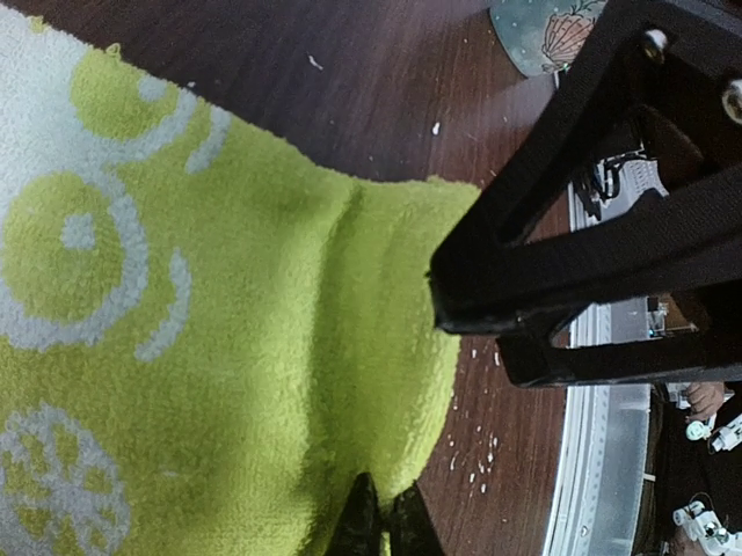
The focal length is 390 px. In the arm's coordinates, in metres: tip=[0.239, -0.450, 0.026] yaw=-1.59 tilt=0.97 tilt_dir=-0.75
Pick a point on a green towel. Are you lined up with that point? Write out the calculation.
Green towel: pixel (223, 350)
Going straight down, the gripper lands at: (369, 487)
Error right in the image ~ -0.043 m
Error up in the image ~ 0.035 m
Image right, in the arm's axes = (cos(yaw), sin(yaw)) = (cos(-1.59), sin(-1.59)) = (-0.019, -1.000)
Image up, in the arm's axes = (-sin(yaw), cos(yaw)) = (1.000, -0.019)
Move = error right * image right + error up * image up = -0.043 * (-0.019, -1.000) + 0.035 * (1.000, -0.019) = (0.036, 0.042) m
New position = tip + move = (0.239, -0.450) + (0.036, 0.042) = (0.275, -0.408) m
Distance to move = sqrt(0.036**2 + 0.042**2) = 0.055 m
Lined up (within 0.02 m)? 0.055 >= 0.02, so no
